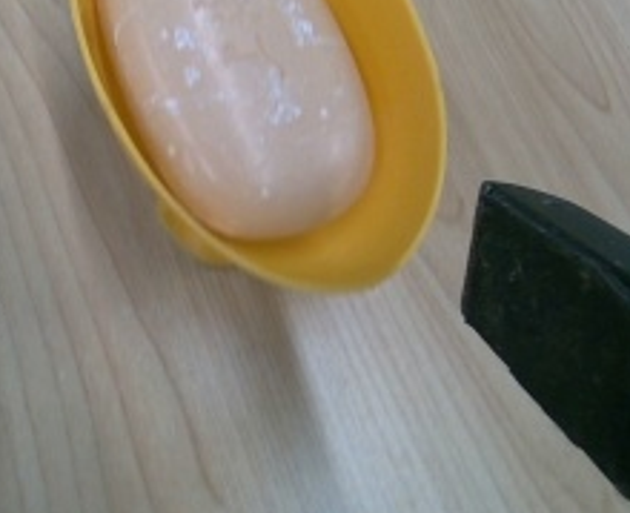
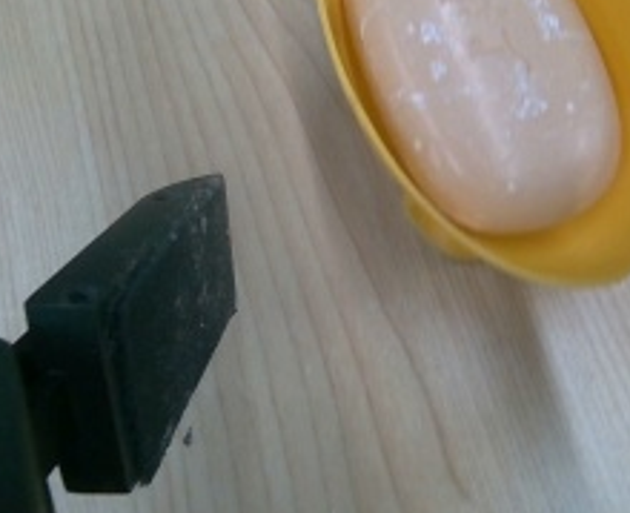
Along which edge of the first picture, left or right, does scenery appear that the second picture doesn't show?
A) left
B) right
B
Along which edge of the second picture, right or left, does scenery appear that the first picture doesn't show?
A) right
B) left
B
